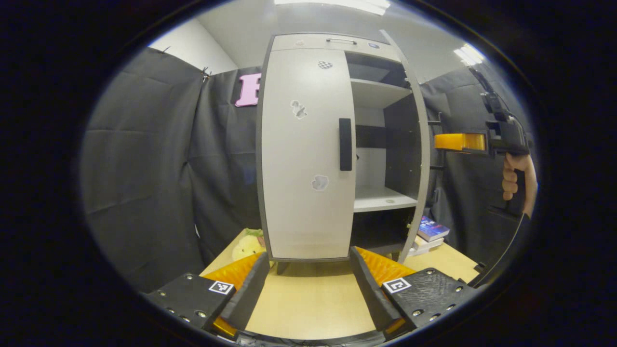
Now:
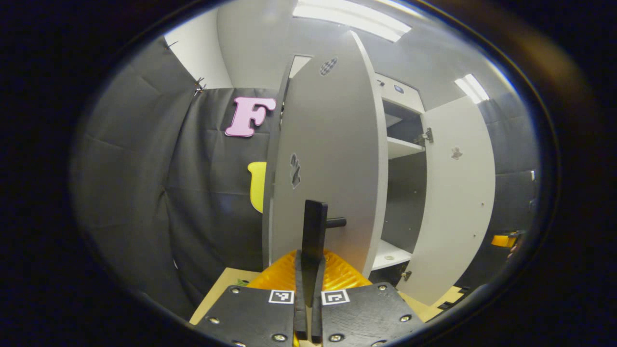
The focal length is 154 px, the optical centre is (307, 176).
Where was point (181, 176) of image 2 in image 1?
[202, 145]
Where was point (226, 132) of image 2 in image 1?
[236, 104]
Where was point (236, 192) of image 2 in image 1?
[250, 151]
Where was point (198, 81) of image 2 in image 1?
[204, 70]
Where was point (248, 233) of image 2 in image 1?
hidden
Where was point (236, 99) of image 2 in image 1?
[241, 77]
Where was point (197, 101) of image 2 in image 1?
[206, 85]
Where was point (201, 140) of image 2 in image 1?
[216, 114]
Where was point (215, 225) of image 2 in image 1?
[234, 182]
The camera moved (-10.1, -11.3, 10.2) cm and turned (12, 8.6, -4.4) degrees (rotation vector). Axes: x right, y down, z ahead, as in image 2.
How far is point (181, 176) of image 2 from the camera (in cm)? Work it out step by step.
Match in image 1: (202, 145)
Lens distortion: too large to triangulate
Estimated depth ≈ 61.5 cm
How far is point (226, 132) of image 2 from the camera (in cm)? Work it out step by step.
Match in image 1: (236, 104)
Lens distortion: too large to triangulate
Estimated depth ≈ 75.5 cm
